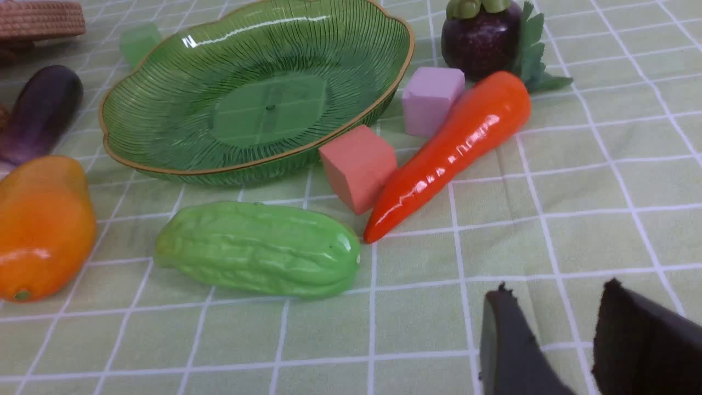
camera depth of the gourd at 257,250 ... 252mm
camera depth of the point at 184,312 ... 284mm
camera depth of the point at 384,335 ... 249mm
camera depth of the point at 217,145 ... 395mm
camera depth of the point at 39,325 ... 299mm
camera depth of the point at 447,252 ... 278mm
